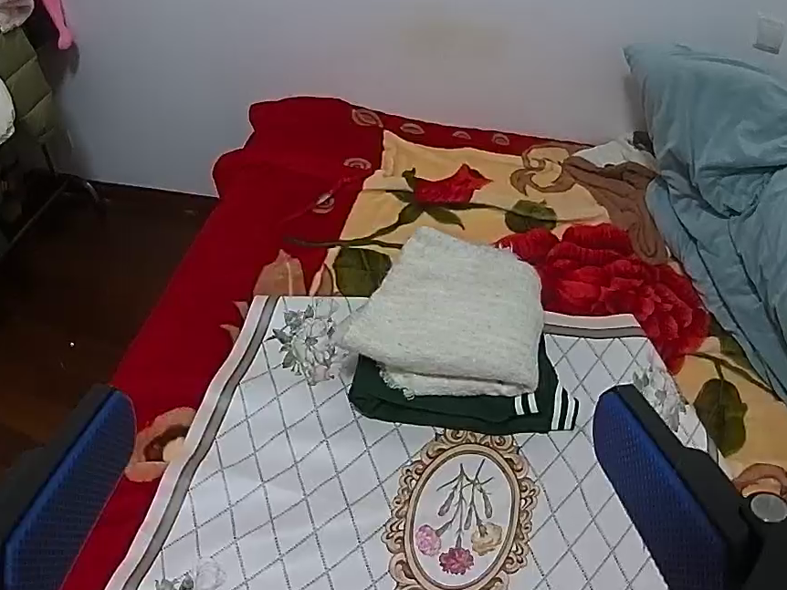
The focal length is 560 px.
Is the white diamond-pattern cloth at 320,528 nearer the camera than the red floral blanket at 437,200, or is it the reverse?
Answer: The white diamond-pattern cloth
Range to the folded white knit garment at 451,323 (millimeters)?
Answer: 855 mm
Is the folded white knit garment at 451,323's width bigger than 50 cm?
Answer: No
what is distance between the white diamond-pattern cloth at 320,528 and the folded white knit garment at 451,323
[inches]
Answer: 14.7 in
